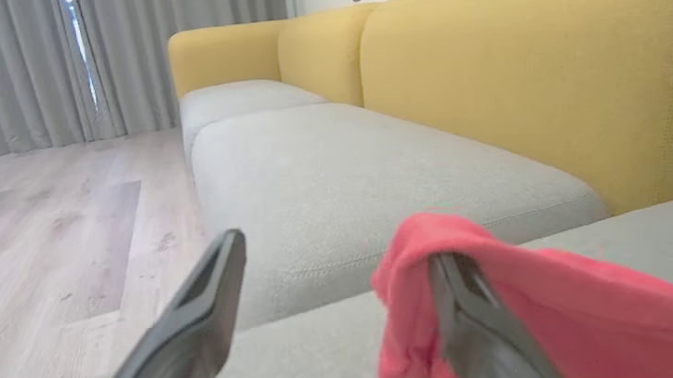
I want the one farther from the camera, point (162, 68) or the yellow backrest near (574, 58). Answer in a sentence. Point (162, 68) is further.
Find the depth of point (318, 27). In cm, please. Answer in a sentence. I'd say 192.7 cm.
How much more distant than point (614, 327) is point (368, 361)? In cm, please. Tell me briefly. Roughly 19.7 cm.
